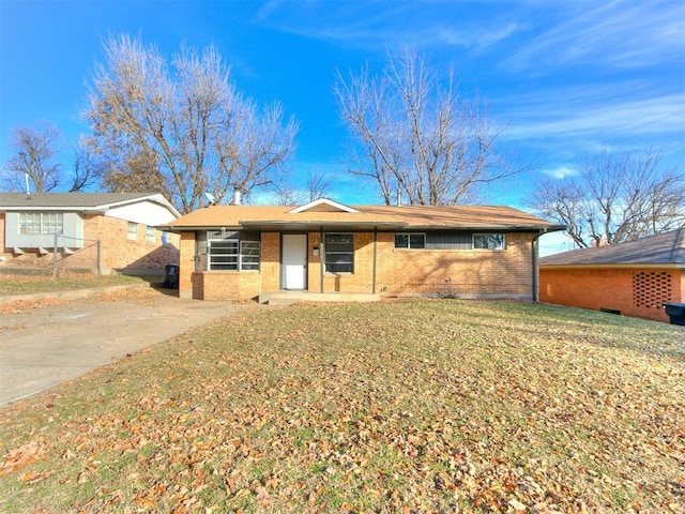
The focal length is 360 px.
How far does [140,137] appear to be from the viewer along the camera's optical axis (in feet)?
79.6

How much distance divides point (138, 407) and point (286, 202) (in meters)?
27.0

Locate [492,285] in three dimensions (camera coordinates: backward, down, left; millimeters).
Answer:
(-12773, 1015, -5381)

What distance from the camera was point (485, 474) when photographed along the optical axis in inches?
98.1

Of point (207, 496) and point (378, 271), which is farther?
point (378, 271)

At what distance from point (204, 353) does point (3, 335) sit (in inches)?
175

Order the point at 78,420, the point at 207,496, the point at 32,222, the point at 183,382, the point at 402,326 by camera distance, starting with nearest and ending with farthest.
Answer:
1. the point at 207,496
2. the point at 78,420
3. the point at 183,382
4. the point at 402,326
5. the point at 32,222

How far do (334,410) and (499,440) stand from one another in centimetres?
146

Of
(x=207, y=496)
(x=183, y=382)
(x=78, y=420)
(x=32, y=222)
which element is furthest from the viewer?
(x=32, y=222)

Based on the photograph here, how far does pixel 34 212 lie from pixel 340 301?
16.9m

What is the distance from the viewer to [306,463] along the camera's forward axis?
262cm

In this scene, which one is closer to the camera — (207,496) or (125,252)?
(207,496)

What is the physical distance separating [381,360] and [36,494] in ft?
12.1

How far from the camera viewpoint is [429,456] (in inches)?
106

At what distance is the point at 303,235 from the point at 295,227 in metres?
0.63

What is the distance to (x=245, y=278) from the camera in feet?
41.6

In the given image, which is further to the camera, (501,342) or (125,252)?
(125,252)

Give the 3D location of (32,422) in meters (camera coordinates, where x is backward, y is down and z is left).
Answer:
(-3.28, 1.52, 2.85)

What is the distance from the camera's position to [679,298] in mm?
12125

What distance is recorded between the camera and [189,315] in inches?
373

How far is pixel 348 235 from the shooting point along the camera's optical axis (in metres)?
13.0

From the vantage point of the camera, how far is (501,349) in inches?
218

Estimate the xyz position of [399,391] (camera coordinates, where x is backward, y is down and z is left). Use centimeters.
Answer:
(-391, 147, -63)
